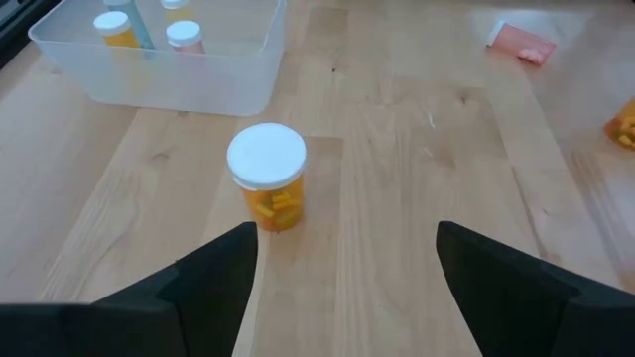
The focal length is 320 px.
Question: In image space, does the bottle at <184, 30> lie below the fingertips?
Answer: No.

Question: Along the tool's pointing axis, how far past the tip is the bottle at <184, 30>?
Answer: 18.2cm.

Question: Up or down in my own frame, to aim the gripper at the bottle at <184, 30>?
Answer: Go up.

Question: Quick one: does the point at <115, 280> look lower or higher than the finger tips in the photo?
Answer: In the photo, the point at <115, 280> appears lower than the finger tips.

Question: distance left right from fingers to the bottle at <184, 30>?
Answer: 11.9cm left or so.

